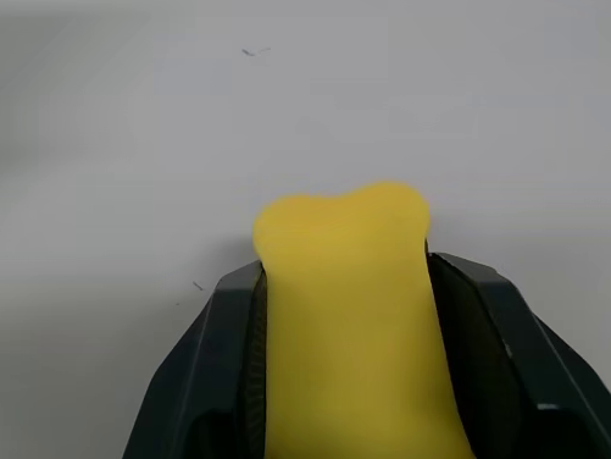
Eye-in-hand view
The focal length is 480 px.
Depth estimate for the surface at (406, 328), please. Answer in cm. Round it. Say it as you would aloud.
eight centimetres
Along the viewing direction, how far away is the spot at pixel (346, 353) in cm? Round it. Say it as you would aloud.
eight centimetres
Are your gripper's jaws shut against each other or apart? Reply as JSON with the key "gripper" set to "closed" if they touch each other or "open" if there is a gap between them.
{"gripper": "open"}
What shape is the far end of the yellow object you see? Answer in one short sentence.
Its far end has rounded corners and a wavy edge with a shallow dip.
What distance is there between the spot at pixel (346, 353) and the surface at (406, 328) in cm? Round it. Say it as you would aloud.
one centimetre
distance the surface at (588, 425) and the surface at (378, 320)
Answer in cm. Round it. Say it as you would aloud.
three centimetres
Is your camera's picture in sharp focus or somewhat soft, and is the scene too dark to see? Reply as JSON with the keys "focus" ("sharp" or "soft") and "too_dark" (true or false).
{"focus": "soft", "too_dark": false}
